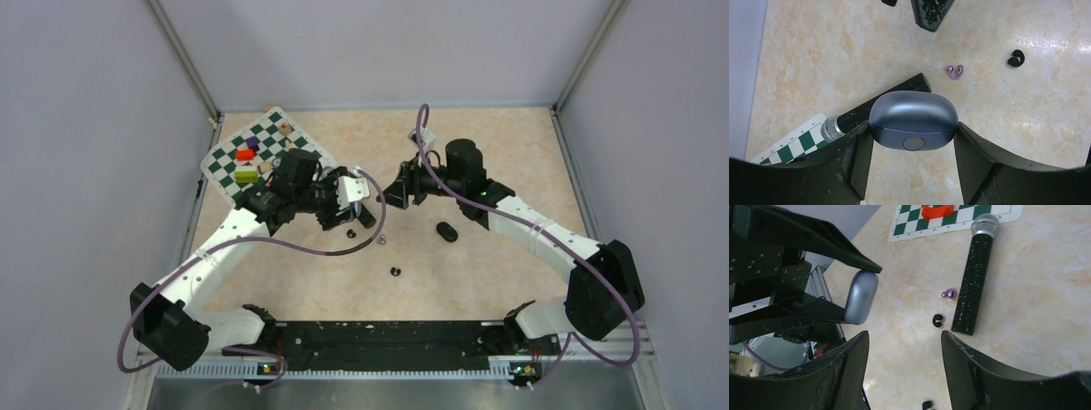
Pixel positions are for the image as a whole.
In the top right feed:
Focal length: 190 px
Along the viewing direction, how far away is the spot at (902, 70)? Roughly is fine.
About 35 centimeters.
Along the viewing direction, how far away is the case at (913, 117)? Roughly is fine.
About 12 centimeters.
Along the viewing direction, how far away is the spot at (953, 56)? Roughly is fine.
About 33 centimeters.
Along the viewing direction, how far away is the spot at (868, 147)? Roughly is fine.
About 13 centimeters.
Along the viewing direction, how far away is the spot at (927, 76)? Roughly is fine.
About 34 centimeters.
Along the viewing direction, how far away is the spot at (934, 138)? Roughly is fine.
About 12 centimeters.
